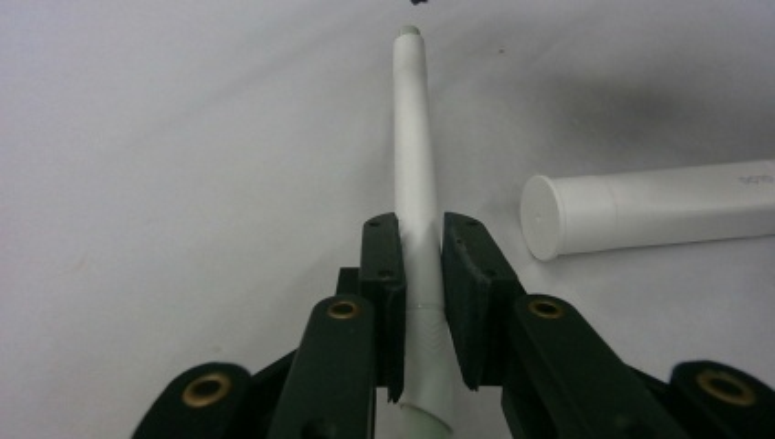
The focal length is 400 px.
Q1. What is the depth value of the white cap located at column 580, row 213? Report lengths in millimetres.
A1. 116 mm

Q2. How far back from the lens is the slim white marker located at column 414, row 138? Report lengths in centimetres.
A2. 12.0 cm

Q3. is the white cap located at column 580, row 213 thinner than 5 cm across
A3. yes

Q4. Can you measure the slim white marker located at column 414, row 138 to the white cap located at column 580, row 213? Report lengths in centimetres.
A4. 5.4 cm

